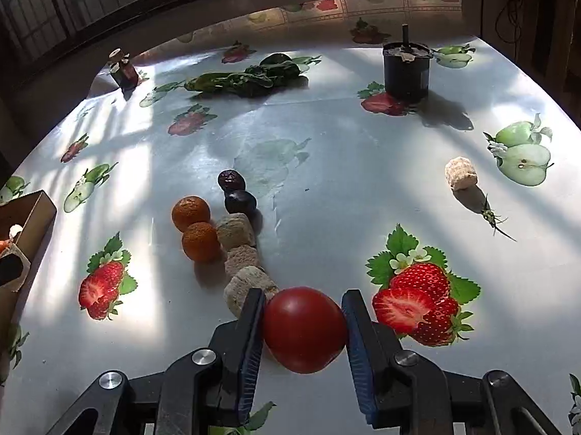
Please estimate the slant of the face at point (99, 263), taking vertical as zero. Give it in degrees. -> 90 degrees.
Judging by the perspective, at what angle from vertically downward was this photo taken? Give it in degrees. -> 42 degrees.
